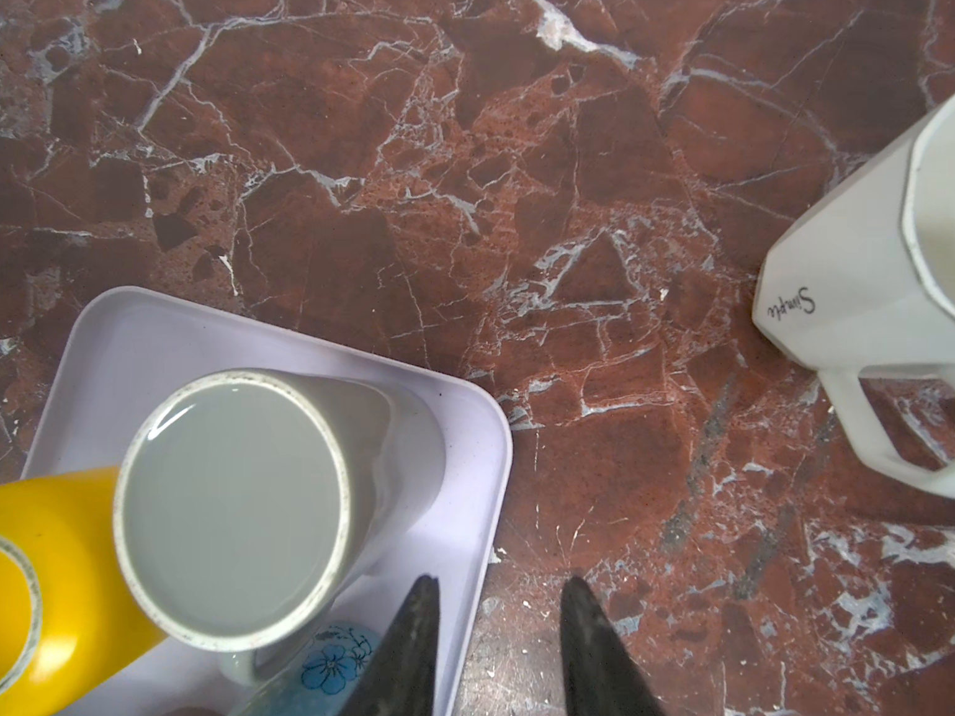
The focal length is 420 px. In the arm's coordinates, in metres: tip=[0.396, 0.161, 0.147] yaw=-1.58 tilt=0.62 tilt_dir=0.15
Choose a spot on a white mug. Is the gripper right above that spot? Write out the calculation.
White mug: at (954, 308)
Where the gripper would land: (517, 493)
Error right in the picture ~ 0.127 m
Error up in the picture ~ 0.065 m
Picture right, in the arm's axes = (cos(yaw), sin(yaw)) = (cos(-1.58), sin(-1.58)) = (-0.009, -1.000)
Picture up, in the arm's axes = (-sin(yaw), cos(yaw)) = (1.000, -0.009)
Move = error right * picture right + error up * picture up = 0.127 * (-0.009, -1.000) + 0.065 * (1.000, -0.009) = (0.064, -0.128) m
Goal = tip + move = (0.396, 0.161) + (0.064, -0.128) = (0.460, 0.033) m
Length of the move = sqrt(0.064**2 + (-0.128)**2) = 0.143 m
Lined up (within 0.02 m)? 0.143 >= 0.02, so no
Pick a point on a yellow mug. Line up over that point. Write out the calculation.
Yellow mug: at (31, 623)
Where the gripper would land: (517, 493)
Error right in the picture ~ -0.158 m
Error up in the picture ~ -0.025 m
Picture right, in the arm's axes = (cos(yaw), sin(yaw)) = (cos(-1.58), sin(-1.58)) = (-0.009, -1.000)
Picture up, in the arm's axes = (-sin(yaw), cos(yaw)) = (1.000, -0.009)
Move = error right * picture right + error up * picture up = -0.158 * (-0.009, -1.000) + (-0.025) * (1.000, -0.009) = (-0.024, 0.158) m
Goal = tip + move = (0.396, 0.161) + (-0.024, 0.158) = (0.372, 0.319) m
Length of the move = sqrt((-0.024)**2 + 0.158**2) = 0.160 m
Lined up to begin with (within 0.02 m)? 0.160 >= 0.02, so no
